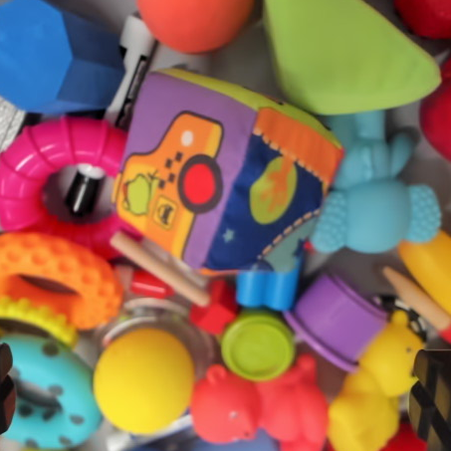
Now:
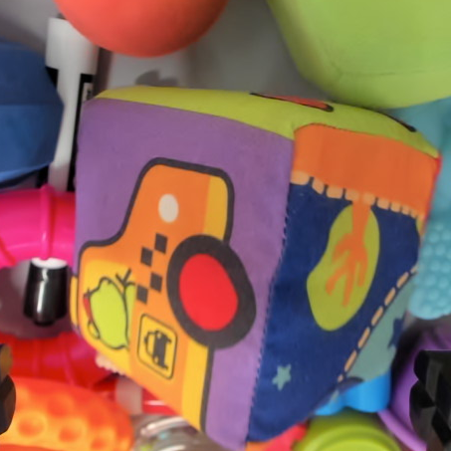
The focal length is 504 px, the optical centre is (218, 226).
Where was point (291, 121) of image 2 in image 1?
[258, 103]
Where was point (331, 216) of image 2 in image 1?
[269, 157]
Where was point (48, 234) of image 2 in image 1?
[102, 149]
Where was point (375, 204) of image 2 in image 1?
[296, 162]
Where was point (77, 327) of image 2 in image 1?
[113, 204]
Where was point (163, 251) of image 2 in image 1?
[179, 161]
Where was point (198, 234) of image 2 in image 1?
[201, 153]
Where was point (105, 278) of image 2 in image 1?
[140, 174]
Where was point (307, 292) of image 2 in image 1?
[249, 193]
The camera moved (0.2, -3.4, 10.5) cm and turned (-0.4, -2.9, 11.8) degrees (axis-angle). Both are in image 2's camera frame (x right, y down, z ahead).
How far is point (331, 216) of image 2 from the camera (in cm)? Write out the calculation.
In image 1: (269, 157)
Lens distortion: small
Corrected for the turn = (269, 157) rotated by (0.4, 2.9, -11.8) degrees = (279, 141)
Parallax in y = 141 - 216 = -75 px
Pixels from centre = 141 - 226 = -85 px
Depth = (focal length * move down - pixels from centre * move ahead) / parallax = (504 * (-3.4) - (-85) * 10.5) / (-75) = (-1713.6 - (-892.5)) / (-75) = -821.1 / (-75) = 10.9 cm
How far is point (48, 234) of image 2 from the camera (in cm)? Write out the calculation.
In image 1: (102, 149)
Lens distortion: small
Corrected for the turn = (102, 149) rotated by (0.4, 2.9, -11.8) degrees = (115, 169)
Parallax in x = 115 - 48 = 67 px
Pixels from centre = 115 - 218 = -103 px
Depth = (focal length * move right - pixels from centre * move ahead) / parallax = (504 * 0.2 - (-103) * 10.5) / 67 = (100.8 - (-1081.5)) / 67 = 1182.3 / 67 = 17.6 cm
